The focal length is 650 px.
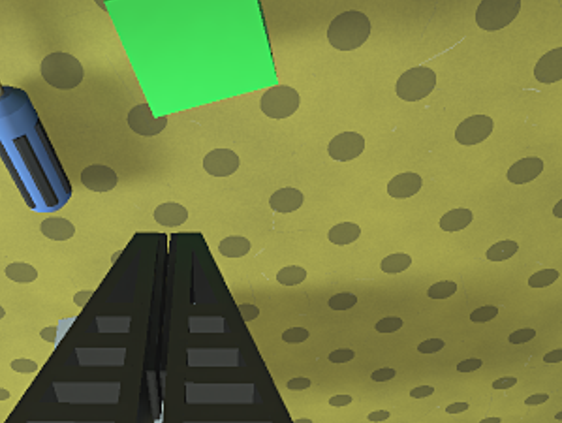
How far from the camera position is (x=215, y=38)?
13.7cm

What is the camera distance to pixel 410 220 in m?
0.227

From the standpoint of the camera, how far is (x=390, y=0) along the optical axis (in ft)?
0.556

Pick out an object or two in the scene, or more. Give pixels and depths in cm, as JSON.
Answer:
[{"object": "screwdriver", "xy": [2, 100], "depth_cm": 16.1}, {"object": "block", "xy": [190, 12], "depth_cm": 13.2}]

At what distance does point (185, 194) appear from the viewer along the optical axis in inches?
8.10

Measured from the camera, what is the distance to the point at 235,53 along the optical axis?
5.53 inches
